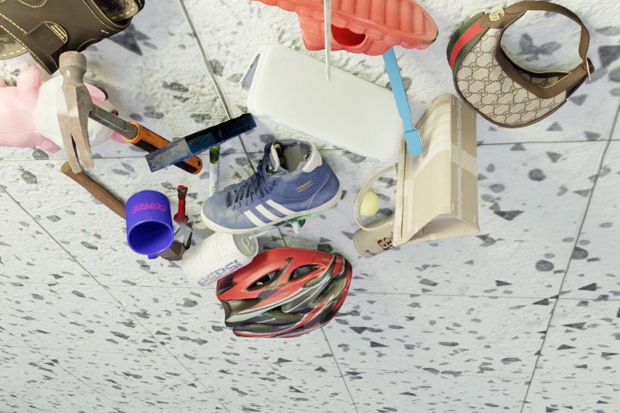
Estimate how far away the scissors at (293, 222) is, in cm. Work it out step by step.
Opposite edges: (250, 236), (337, 206)
Real span across the view: about 14.7 cm
Span in pixels = sqrt((337 - 250)^2 + (236 - 206)^2) = 92 px
Focal length: about 630 px
Depth = focal length * real span / span in pixels = 630 * 14.7 / 92 = 100.7 cm
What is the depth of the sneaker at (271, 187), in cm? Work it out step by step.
Opposite edges: (201, 217), (335, 174)
Real span across the view: about 21.2 cm
Span in pixels = sqrt((335 - 201)^2 + (217 - 174)^2) = 141 px
Depth = focal length * real span / span in pixels = 630 * 21.2 / 141 = 94.7 cm
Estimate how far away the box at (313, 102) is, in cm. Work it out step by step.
Opposite edges: (244, 75), (402, 137)
Real span across the view: about 22.0 cm
Span in pixels = sqrt((402 - 244)^2 + (137 - 75)^2) = 170 px
Depth = focal length * real span / span in pixels = 630 * 22.0 / 170 = 81.5 cm
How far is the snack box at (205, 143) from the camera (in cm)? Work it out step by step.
Opposite edges: (148, 166), (253, 116)
Real span across the view: about 15.7 cm
Span in pixels = sqrt((253 - 148)^2 + (166 - 116)^2) = 116 px
Depth = focal length * real span / span in pixels = 630 * 15.7 / 116 = 85.3 cm
